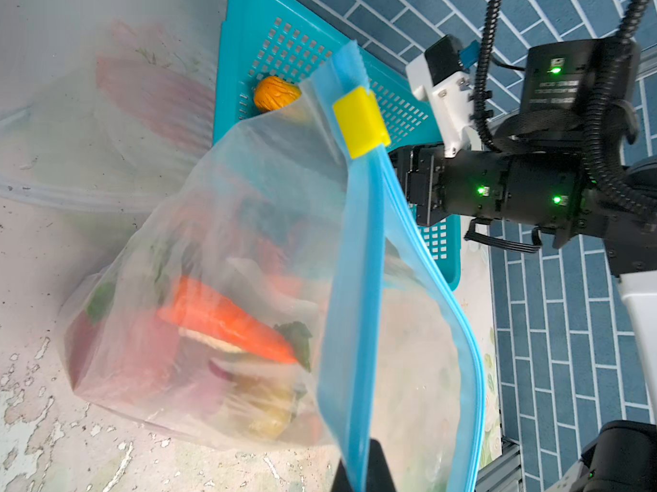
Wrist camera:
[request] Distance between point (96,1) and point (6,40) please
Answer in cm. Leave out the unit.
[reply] 8.6
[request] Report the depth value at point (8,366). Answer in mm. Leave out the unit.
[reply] 275
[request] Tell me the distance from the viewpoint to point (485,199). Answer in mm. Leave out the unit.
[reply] 263
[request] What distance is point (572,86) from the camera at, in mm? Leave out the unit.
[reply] 206
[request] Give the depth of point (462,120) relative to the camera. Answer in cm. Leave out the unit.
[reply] 28.9
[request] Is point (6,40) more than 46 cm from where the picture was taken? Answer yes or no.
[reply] No
